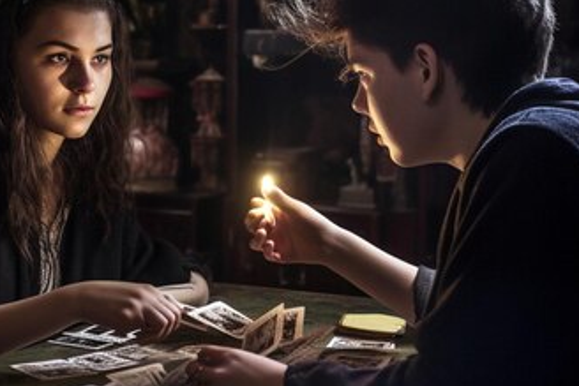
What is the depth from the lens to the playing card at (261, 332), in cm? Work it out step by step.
Edges: (282, 303), (242, 349)
Real size across the view: about 10.8 cm
Size in the image = sqrt((282 - 242)^2 + (349 - 303)^2) = 61 px
Focal length: about 1220 px
Depth = focal length * real size / size in the image = 1220 * 10.8 / 61 = 216.0 cm
